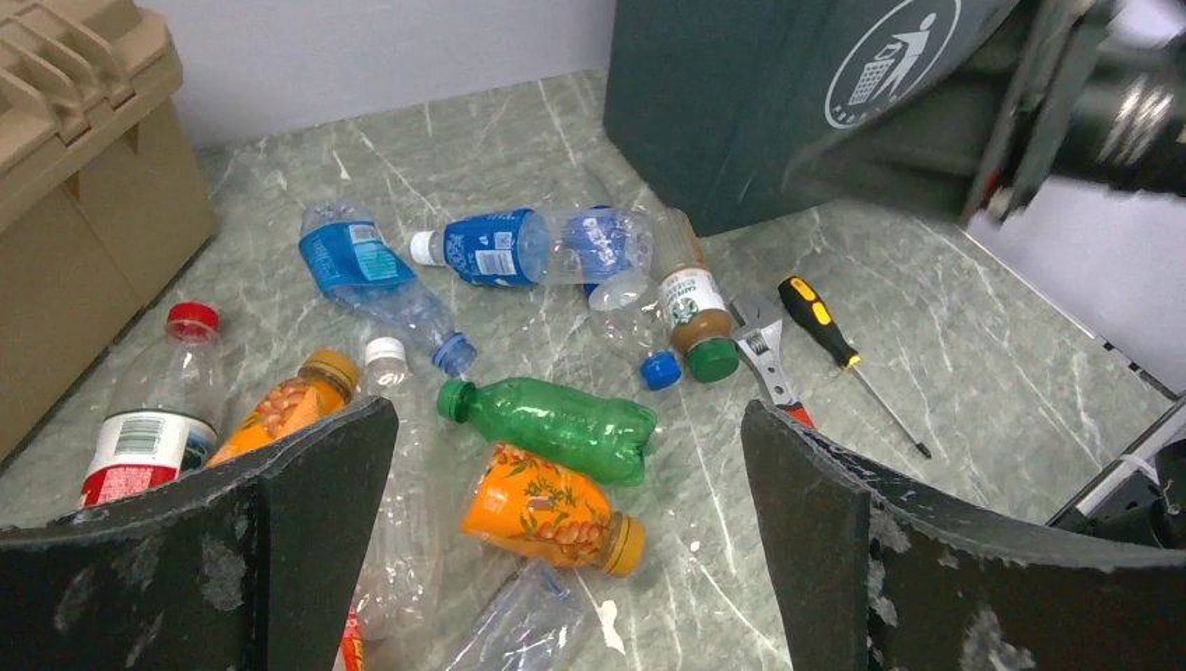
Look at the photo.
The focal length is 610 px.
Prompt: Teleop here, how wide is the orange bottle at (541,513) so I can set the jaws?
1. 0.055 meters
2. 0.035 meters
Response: 1.

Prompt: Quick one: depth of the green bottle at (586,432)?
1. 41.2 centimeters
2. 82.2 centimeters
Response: 1.

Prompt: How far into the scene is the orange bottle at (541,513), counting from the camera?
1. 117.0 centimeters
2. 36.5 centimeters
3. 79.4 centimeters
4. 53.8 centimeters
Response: 2.

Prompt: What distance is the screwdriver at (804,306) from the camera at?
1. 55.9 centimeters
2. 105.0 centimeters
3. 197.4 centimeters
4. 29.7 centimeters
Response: 1.

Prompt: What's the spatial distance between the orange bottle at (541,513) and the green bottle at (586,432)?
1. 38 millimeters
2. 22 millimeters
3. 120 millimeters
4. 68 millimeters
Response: 4.

